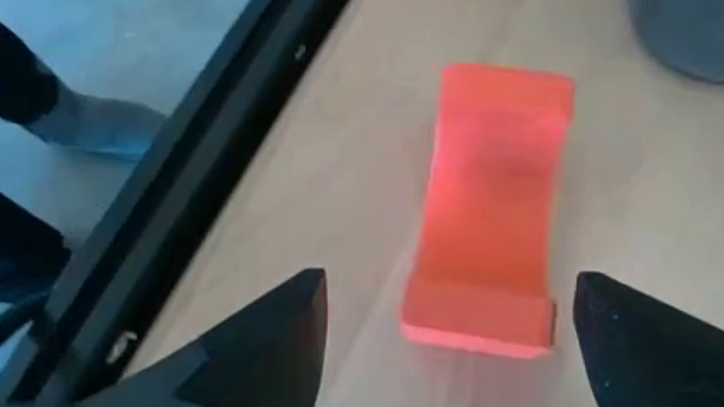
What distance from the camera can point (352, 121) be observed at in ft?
0.506

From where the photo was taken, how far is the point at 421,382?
12.7 centimetres

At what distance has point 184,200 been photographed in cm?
14.9

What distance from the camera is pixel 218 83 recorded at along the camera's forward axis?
0.159 metres

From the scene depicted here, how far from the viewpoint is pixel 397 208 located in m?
0.144

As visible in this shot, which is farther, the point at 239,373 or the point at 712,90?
the point at 712,90

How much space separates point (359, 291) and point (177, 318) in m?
0.046

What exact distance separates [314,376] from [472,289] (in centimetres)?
3.6

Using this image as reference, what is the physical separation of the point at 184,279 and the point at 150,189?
0.026 meters

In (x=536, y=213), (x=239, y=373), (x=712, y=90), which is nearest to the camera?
(x=239, y=373)

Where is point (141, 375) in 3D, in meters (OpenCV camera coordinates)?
(-0.027, 0.021, 0.069)

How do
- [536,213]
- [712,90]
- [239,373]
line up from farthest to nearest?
[712,90] > [536,213] > [239,373]

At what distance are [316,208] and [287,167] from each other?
0.015 metres

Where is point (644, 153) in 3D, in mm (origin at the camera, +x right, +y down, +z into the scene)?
(72, -13, 139)

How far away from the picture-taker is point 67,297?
142mm

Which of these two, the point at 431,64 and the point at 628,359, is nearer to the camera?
the point at 628,359

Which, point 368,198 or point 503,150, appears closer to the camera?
point 503,150

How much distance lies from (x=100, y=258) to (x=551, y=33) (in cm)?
13.5

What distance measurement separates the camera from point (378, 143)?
0.494 feet

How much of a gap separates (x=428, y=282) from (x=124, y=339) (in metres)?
0.079

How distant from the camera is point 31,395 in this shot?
0.445 ft

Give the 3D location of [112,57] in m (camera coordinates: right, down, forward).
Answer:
(-0.371, -0.217, 0.858)

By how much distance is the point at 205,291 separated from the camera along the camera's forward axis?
142 millimetres
